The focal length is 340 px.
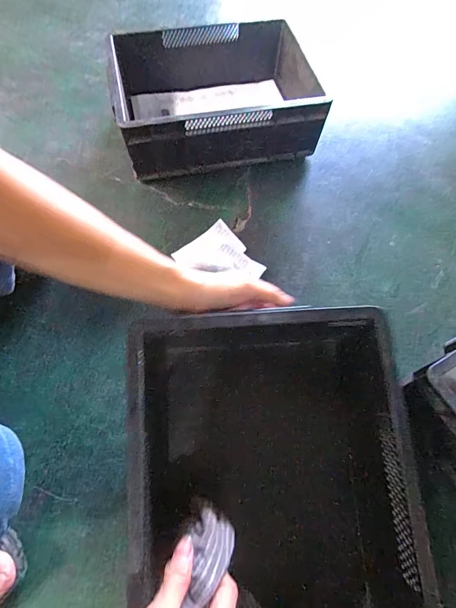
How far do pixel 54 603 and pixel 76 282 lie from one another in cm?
35.1

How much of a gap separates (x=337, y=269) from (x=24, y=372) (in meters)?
0.482

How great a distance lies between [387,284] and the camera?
53.4cm

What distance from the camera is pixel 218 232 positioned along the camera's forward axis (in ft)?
1.801

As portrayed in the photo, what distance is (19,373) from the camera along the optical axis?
0.477 metres

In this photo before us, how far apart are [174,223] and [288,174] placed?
0.223 meters

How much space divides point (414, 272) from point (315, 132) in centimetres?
28.3

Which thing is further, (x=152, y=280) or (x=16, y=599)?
(x=16, y=599)

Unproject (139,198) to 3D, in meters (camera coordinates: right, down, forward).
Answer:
(-0.156, -0.186, 0.608)

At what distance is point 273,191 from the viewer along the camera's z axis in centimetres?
60.6

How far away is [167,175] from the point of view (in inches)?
23.38

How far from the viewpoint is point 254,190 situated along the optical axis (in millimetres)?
599

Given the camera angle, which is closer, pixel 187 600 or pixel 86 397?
pixel 187 600

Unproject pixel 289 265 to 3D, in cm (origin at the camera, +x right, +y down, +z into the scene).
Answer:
(9.9, -6.2, 55.2)

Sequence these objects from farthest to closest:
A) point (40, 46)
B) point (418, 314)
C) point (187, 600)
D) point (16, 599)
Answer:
point (40, 46) > point (418, 314) > point (16, 599) > point (187, 600)

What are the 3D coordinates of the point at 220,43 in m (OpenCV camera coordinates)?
(-0.014, -0.481, 0.636)

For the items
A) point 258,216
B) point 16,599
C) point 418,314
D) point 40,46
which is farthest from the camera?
point 40,46

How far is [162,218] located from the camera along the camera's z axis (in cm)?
60.6

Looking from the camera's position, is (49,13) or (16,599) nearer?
(16,599)

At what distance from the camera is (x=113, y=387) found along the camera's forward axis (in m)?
0.467

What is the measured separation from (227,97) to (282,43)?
5.69 inches

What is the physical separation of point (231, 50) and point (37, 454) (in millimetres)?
739

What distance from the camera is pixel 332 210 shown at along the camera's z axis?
1.954 feet
